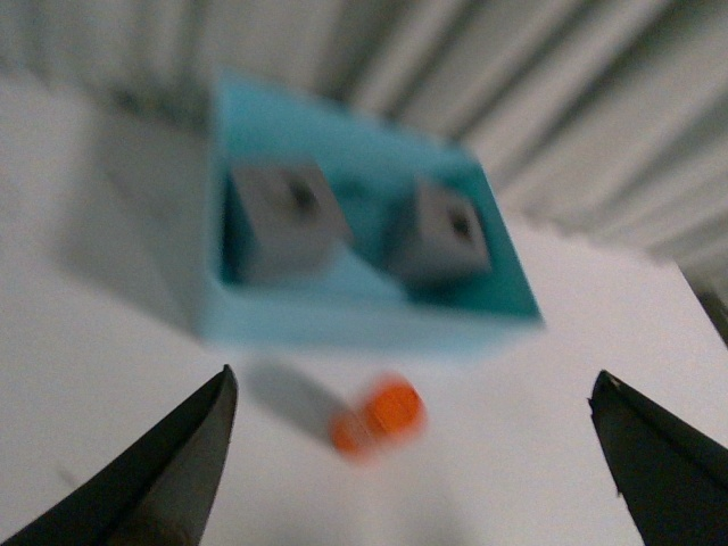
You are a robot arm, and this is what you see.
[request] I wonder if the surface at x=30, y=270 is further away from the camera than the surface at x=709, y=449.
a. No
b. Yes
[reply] b
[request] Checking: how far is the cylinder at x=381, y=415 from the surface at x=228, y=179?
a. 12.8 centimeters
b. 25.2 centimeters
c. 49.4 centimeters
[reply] b
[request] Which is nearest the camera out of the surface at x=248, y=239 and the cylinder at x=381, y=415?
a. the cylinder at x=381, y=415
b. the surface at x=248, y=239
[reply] a
